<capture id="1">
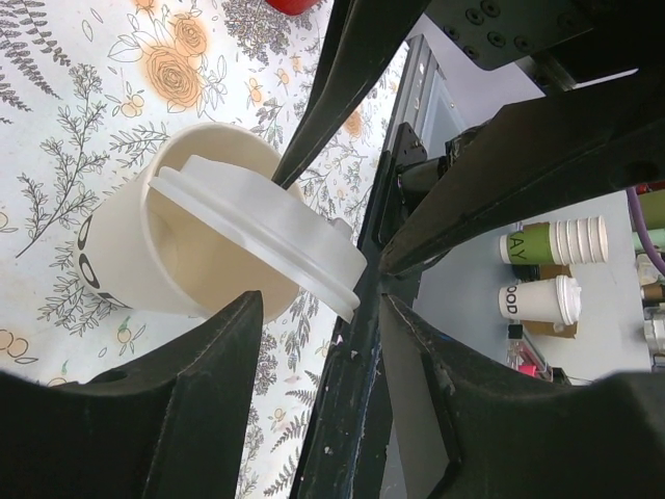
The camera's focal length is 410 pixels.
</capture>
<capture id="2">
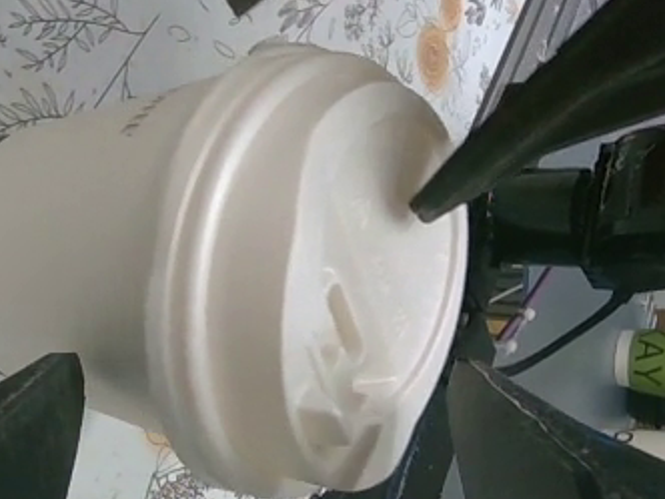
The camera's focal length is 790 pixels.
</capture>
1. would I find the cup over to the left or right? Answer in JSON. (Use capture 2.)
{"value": "left"}
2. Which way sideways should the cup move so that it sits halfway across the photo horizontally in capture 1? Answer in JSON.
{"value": "left"}
